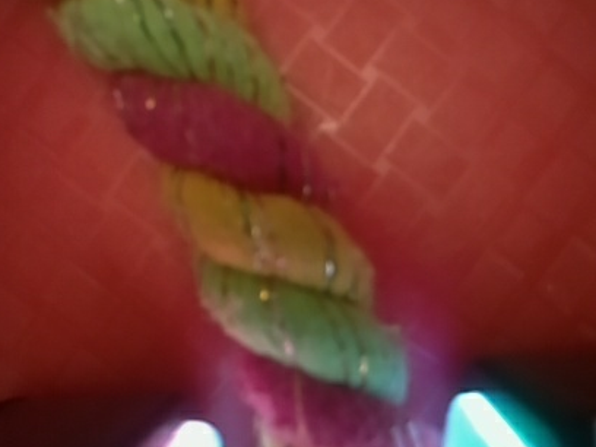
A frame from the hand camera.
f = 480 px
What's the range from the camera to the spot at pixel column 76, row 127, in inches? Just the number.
2.3
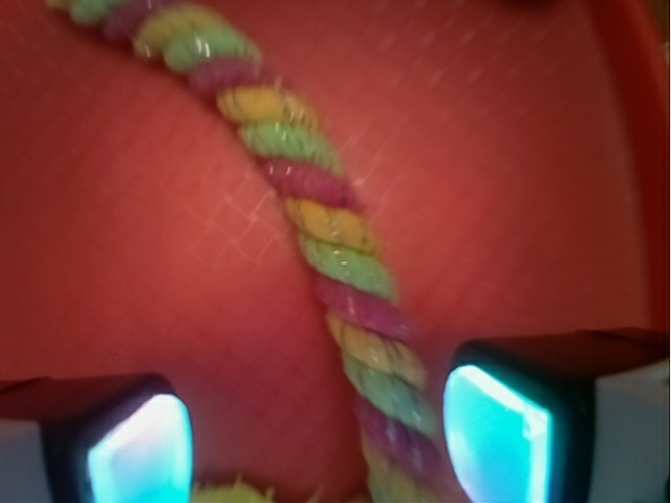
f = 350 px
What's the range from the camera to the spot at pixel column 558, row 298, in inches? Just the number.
3.7
